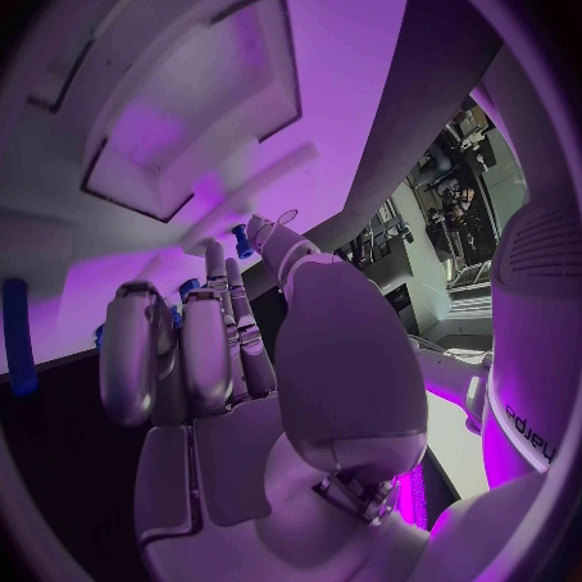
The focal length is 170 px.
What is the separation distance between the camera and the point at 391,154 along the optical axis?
0.512 feet

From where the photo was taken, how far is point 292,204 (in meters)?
0.147

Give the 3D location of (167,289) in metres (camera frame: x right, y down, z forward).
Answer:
(-0.123, -0.002, 0.145)

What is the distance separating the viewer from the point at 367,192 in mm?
240

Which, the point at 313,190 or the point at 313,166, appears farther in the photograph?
the point at 313,190

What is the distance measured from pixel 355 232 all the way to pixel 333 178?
1.370 feet

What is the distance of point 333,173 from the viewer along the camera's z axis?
0.460 ft

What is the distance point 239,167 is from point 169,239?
0.062m

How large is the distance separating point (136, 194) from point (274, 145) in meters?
0.070

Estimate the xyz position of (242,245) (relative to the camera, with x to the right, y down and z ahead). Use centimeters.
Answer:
(-3.5, -2.7, 12.3)

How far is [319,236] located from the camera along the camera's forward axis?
0.335m

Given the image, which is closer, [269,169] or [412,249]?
[269,169]

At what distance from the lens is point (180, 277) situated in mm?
142

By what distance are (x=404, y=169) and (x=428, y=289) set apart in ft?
10.427

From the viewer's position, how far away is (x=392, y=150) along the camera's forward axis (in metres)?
0.148

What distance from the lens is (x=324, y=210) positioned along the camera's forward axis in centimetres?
21.5

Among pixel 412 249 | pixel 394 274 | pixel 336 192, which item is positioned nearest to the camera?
pixel 336 192

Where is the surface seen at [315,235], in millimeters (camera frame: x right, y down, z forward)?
(46, -82, 310)

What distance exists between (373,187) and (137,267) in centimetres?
29.9

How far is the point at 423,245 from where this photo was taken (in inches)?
95.89

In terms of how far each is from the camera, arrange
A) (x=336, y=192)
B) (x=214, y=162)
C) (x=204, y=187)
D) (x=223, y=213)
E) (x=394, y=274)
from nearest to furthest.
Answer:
(x=214, y=162), (x=204, y=187), (x=223, y=213), (x=336, y=192), (x=394, y=274)

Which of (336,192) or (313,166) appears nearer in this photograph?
(313,166)

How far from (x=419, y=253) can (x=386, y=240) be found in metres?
1.702
